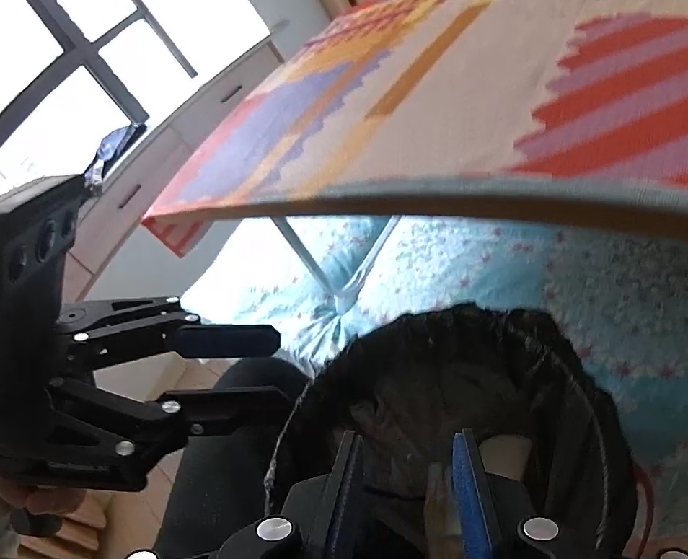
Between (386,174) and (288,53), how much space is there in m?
1.790

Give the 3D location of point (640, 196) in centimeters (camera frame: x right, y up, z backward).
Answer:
(9.6, 3.1, -12.2)

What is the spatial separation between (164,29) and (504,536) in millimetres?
2573

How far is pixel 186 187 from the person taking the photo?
0.422 m

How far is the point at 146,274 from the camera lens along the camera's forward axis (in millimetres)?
1486

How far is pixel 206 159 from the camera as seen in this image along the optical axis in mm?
448

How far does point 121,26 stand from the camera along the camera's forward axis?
5.980ft

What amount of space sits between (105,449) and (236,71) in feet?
5.764

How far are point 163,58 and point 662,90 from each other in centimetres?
245.2

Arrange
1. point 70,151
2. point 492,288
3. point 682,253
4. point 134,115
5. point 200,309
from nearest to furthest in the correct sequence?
point 682,253, point 492,288, point 200,309, point 70,151, point 134,115

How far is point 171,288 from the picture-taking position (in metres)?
1.551

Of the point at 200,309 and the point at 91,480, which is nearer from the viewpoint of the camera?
the point at 91,480

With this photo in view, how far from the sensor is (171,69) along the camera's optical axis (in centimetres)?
207.0

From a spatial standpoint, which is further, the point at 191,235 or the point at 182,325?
the point at 191,235

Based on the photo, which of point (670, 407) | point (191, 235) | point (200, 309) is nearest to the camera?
point (670, 407)

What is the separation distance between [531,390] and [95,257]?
148.4 cm

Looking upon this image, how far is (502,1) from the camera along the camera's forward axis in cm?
32.7

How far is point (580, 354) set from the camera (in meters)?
0.356

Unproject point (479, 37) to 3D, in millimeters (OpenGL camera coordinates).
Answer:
(92, 187, -289)

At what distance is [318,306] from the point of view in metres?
0.648

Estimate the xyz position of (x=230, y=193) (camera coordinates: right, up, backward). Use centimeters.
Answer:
(-8.8, 6.7, -32.9)

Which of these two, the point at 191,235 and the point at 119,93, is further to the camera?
the point at 119,93

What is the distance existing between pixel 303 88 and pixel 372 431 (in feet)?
1.089
